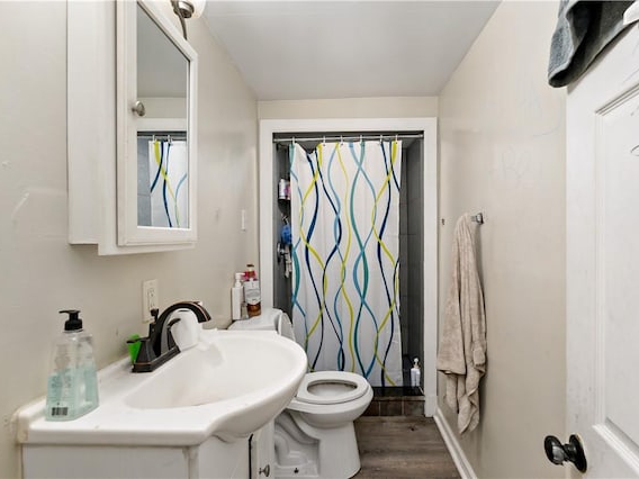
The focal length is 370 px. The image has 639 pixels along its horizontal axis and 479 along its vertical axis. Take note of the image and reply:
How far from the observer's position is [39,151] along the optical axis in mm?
750

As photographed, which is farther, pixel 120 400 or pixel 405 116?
pixel 405 116

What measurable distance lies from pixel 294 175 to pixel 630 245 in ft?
6.82

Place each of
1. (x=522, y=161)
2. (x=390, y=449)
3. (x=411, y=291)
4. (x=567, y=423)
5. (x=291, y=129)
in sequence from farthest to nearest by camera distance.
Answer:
(x=411, y=291) → (x=291, y=129) → (x=390, y=449) → (x=522, y=161) → (x=567, y=423)

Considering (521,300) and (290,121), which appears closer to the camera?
(521,300)

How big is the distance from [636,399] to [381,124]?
2.15m

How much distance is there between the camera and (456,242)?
1.69 meters

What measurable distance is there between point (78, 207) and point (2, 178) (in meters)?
0.15

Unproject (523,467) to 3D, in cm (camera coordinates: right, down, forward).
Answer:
(72, 81, 127)

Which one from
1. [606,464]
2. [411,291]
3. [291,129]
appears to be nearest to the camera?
[606,464]

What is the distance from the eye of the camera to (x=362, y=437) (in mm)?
2225

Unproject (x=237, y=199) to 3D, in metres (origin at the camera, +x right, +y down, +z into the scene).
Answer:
(-0.45, -0.22, 2.06)

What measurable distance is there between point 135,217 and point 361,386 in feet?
5.22

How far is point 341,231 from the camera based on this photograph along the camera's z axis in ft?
7.99

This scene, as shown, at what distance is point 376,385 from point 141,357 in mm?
1877

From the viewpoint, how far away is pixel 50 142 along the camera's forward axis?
776 mm

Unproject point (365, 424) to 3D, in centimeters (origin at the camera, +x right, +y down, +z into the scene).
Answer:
(30, 120, 237)

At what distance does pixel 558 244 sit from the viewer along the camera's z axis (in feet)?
3.42

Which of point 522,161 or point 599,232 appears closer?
point 599,232

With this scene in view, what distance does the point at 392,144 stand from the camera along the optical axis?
241 cm

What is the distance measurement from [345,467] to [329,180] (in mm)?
1659

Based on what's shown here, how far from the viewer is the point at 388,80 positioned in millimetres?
2195

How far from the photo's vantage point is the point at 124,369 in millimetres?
972
